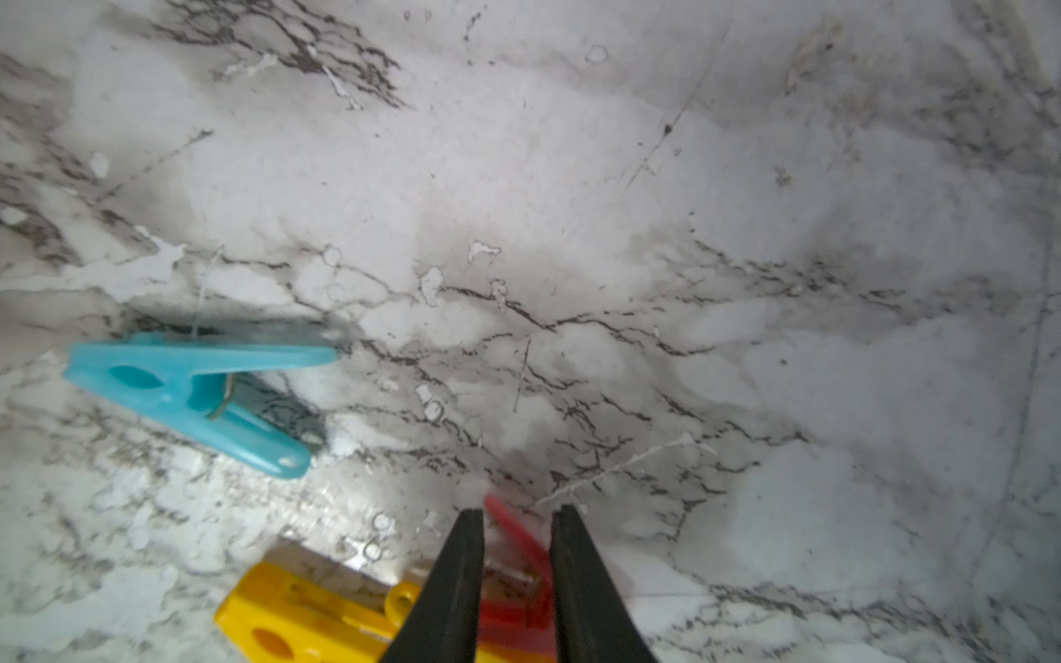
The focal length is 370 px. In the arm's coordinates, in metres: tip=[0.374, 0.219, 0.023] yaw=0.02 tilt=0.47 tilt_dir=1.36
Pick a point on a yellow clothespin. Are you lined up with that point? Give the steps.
Yellow clothespin: at (299, 619)
Going straight down, the gripper lands at: (514, 511)
Error right in the picture: about -0.054 m
Error up in the picture: about -0.018 m
Picture right, in the arm's axes = (cos(yaw), sin(yaw)) = (cos(0.02), sin(0.02)) = (1.000, 0.020)
Picture up, in the arm's axes = (-sin(yaw), cos(yaw)) = (-0.020, 1.000)
Move = error right * picture right + error up * picture up = -0.054 * (1.000, 0.020) + (-0.018) * (-0.020, 1.000) = (-0.054, -0.019) m
Goal = tip + move = (0.374, 0.219) + (-0.054, -0.019) = (0.320, 0.200) m
Length of the move = sqrt((-0.054)^2 + (-0.019)^2) = 0.057 m
Lined up (within 0.02 m)? 0.057 >= 0.02, so no
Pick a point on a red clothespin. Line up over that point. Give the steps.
Red clothespin: at (517, 540)
Going straight down, the gripper lands at: (514, 511)
Error right in the picture: about 0.001 m
Error up in the picture: about -0.007 m
Picture right, in the arm's axes = (cos(yaw), sin(yaw)) = (cos(0.02), sin(0.02)) = (1.000, 0.020)
Picture up, in the arm's axes = (-sin(yaw), cos(yaw)) = (-0.020, 1.000)
Move = error right * picture right + error up * picture up = 0.001 * (1.000, 0.020) + (-0.007) * (-0.020, 1.000) = (0.001, -0.007) m
Goal = tip + move = (0.374, 0.219) + (0.001, -0.007) = (0.375, 0.212) m
Length of the move = sqrt(0.001^2 + (-0.007)^2) = 0.007 m
Lined up before moving (within 0.02 m)? 0.007 < 0.02, so yes
